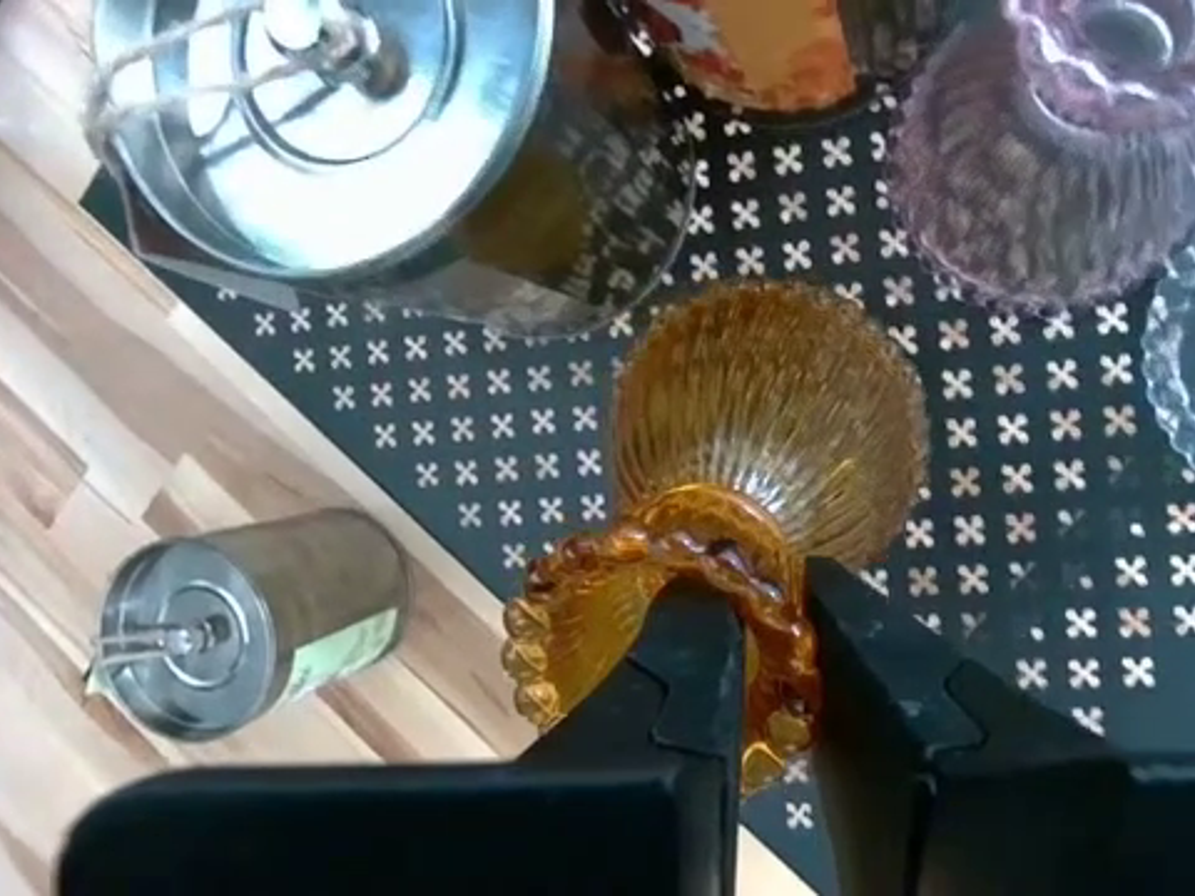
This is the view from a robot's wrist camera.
Q: What distance separates the silvery can at pixel [252, 611] from the camera in mm? Reply in plain English.
A: Looks like 284 mm.
Q: Before the grasp: does the silvery can at pixel [252, 611] fit within a 40 mm grip aperture?
A: Nope
